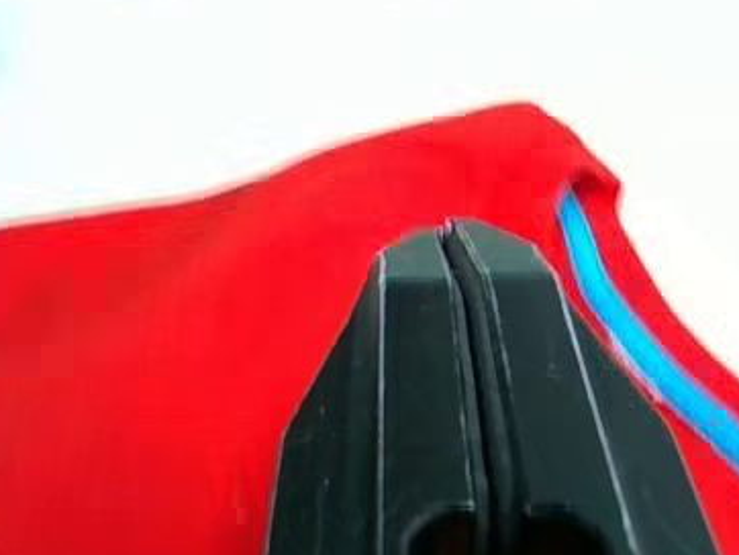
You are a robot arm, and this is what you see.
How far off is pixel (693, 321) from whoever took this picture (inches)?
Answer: 7.3 in
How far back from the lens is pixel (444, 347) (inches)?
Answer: 2.6 in
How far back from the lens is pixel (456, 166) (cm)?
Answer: 21.0 cm
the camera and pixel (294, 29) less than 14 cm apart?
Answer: No
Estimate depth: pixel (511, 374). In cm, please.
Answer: 6.4 cm
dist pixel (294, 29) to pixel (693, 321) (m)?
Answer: 0.200 m
